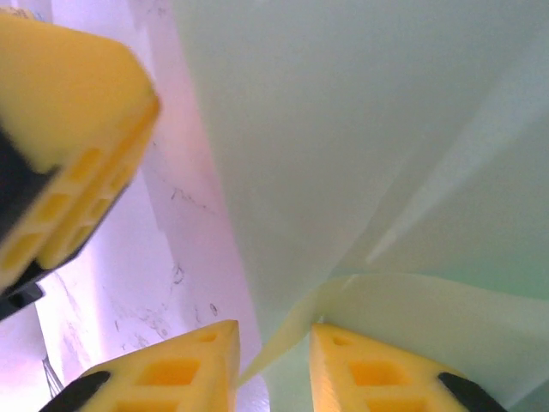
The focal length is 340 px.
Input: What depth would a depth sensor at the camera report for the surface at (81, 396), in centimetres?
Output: about 5.6cm
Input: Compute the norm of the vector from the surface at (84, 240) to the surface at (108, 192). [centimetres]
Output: about 2.3cm
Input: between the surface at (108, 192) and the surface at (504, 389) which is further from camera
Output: the surface at (108, 192)
